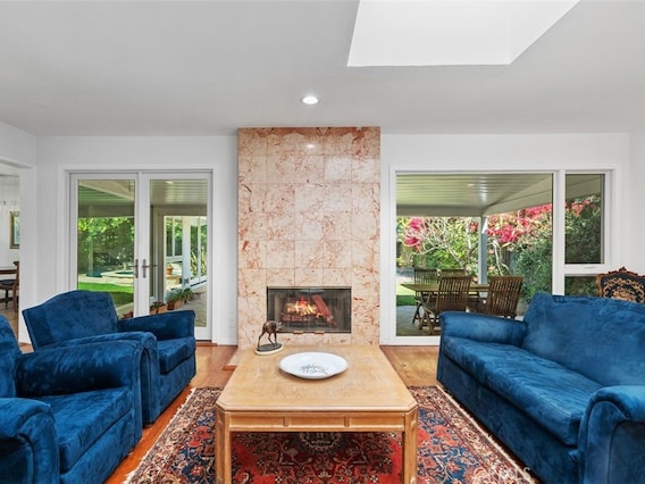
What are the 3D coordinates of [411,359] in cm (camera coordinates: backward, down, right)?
(-355, 122, 92)

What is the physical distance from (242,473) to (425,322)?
3016 mm

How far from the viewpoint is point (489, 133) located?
156 inches

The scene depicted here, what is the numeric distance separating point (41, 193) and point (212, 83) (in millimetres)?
2885

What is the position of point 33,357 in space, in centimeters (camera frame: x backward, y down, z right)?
(-174, 62, -155)

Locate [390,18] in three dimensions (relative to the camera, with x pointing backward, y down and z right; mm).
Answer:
(-2401, -1570, 470)

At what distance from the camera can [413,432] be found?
5.30 feet

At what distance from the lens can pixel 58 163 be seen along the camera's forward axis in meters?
3.87

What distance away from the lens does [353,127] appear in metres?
3.73

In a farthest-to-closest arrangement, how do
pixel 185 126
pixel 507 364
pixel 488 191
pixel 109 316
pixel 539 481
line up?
1. pixel 488 191
2. pixel 185 126
3. pixel 109 316
4. pixel 507 364
5. pixel 539 481

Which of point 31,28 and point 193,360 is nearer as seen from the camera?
point 31,28

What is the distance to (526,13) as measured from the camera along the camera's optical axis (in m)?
2.21

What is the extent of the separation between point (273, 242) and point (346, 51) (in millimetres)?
2105

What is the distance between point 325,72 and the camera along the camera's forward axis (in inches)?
96.8

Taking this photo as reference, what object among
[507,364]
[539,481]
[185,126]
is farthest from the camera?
[185,126]

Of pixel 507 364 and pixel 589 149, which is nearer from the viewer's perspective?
pixel 507 364

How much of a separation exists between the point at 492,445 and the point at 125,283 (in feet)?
13.2

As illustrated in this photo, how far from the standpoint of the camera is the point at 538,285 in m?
4.18

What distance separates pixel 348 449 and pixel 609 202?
4173mm

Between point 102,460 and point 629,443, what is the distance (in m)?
2.27

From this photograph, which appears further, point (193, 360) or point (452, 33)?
point (193, 360)

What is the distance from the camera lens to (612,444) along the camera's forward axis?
1.39 meters

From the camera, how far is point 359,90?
110 inches
